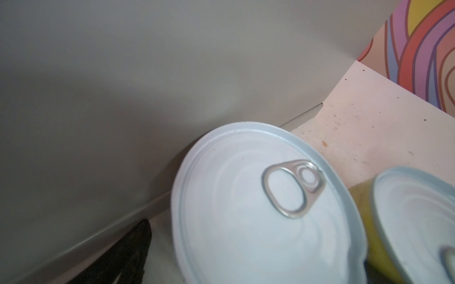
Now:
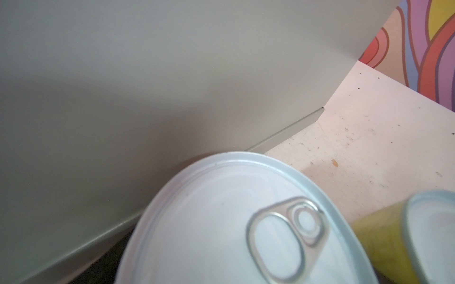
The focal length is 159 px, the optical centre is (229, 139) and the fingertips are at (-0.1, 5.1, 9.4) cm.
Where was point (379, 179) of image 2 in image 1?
[361, 157]
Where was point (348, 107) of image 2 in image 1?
[336, 96]
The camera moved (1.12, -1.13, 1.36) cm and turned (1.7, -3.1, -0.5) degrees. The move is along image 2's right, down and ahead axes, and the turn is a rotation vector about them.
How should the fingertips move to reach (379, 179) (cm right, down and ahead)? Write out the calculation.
Match in image 1: (361, 157)
Lens distortion: small, but non-square pixels can throw off triangulation
Depth ~ 15.7 cm
Right of the camera ~ 14.8 cm
Down from the camera ~ 3.7 cm
From the fingertips = (right, down, depth) - fingertips = (14.8, 3.7, 15.7) - (-0.1, 5.1, 9.4) = (14.9, -1.4, 6.3) cm
Between the fingers? no
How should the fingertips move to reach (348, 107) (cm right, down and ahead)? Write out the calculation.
Match in image 1: (336, 96)
Lens distortion: small
Corrected for the turn = (336, 96) rotated by (-1.7, 3.1, 0.5) degrees = (348, 100)
Disparity in y = 100 - 107 = -7 px, too small to triangulate
Depth ~ 23.0 cm
Right of the camera ~ 17.2 cm
Down from the camera ~ -4.3 cm
From the fingertips = (right, down, depth) - fingertips = (17.2, -4.3, 23.0) - (-0.1, 5.1, 9.4) = (17.3, -9.4, 13.6) cm
Between the fingers? no
